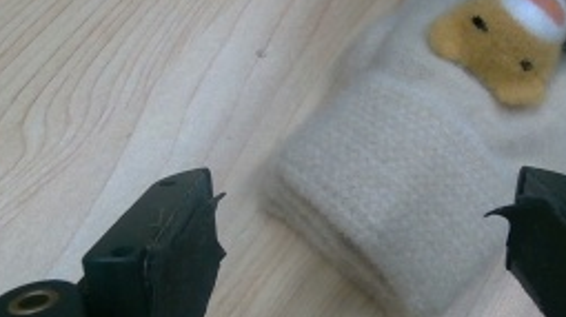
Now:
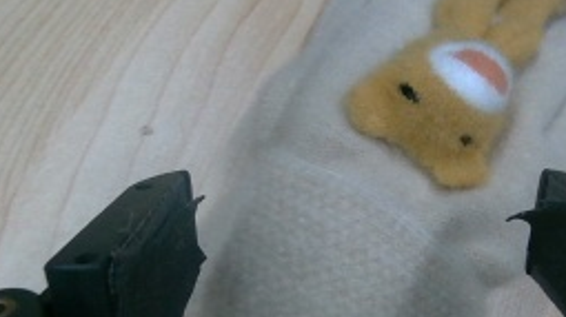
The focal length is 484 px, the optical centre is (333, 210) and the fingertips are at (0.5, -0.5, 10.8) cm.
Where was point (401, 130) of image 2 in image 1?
[472, 55]
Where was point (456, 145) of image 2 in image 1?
[516, 68]
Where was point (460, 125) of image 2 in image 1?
[521, 50]
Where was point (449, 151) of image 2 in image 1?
[511, 74]
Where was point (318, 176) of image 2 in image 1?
[405, 91]
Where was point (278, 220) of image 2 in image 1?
[372, 120]
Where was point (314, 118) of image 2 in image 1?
[403, 46]
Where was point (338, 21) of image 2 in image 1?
out of view
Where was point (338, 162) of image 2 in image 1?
[420, 82]
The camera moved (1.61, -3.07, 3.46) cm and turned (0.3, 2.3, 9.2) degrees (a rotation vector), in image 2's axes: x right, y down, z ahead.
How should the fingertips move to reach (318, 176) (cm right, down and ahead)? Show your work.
Same point in image 1: (405, 91)
Lens distortion: small
Corrected for the turn = (405, 91) rotated by (-0.3, -2.3, -9.2) degrees = (366, 86)
Parallax in y = 86 - 176 = -90 px
Pixels from centre = 86 - 210 = -124 px
Depth = (focal length × move down - pixels from centre × move ahead) / parallax = (484 × (-3.07) - (-124) × 3.46) / (-90) = (-1485.88 - (-429.04)) / (-90) = -1056.84 / (-90) = 11.7 cm
Right of the camera = (x - centre x) × depth / focal length = (318 - 333) × 11.7 / 484 = -0.4 cm
Down from the camera = (y - centre y) × depth / focal length = (176 - 210) × 11.7 / 484 = -0.8 cm
Offset = (right, down, depth) - fingertips = (-0.4, -0.8, 11.7) - (0.5, -0.5, 10.8) = (-0.9, -0.3, 0.9) cm
Between the fingers? maybe
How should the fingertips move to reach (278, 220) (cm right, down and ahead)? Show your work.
Same point in image 1: (372, 120)
Lens distortion: small
Corrected for the turn = (372, 120) rotated by (-0.3, -2.3, -9.2) degrees = (338, 119)
Parallax in y = 119 - 220 = -101 px
Pixels from centre = 119 - 210 = -91 px
Depth = (focal length × move down - pixels from centre × move ahead) / parallax = (484 × (-3.07) - (-91) × 3.46) / (-101) = (-1485.88 - (-314.86)) / (-101) = -1171.02 / (-101) = 11.6 cm
Right of the camera = (x - centre x) × depth / focal length = (278 - 333) × 11.6 / 484 = -1.3 cm
Down from the camera = (y - centre y) × depth / focal length = (220 - 210) × 11.6 / 484 = 0.2 cm
Offset = (right, down, depth) - fingertips = (-1.3, 0.2, 11.6) - (0.5, -0.5, 10.8) = (-1.8, 0.7, 0.8) cm
Between the fingers? maybe
